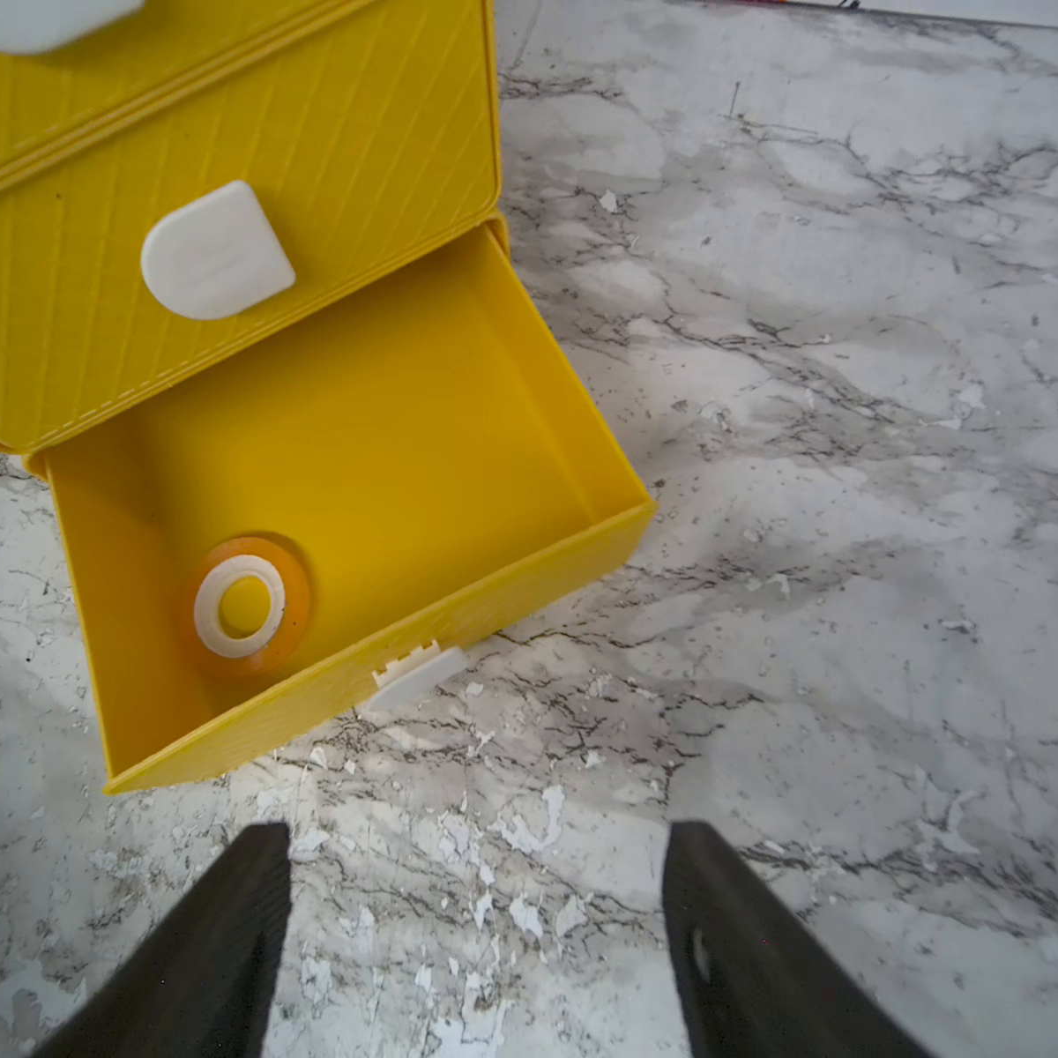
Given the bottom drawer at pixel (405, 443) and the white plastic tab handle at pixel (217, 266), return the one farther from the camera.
bottom drawer

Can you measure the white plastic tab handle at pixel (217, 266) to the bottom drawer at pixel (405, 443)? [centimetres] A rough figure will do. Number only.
11

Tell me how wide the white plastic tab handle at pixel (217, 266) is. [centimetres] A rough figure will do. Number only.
4

